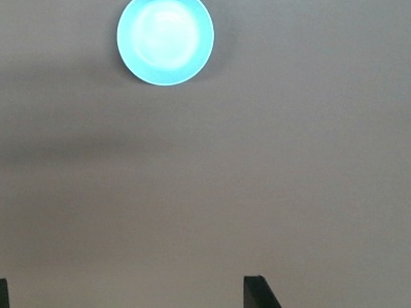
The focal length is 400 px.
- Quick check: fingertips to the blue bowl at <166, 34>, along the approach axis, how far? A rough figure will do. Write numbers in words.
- Three hundred eighty millimetres
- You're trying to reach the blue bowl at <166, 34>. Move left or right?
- Right
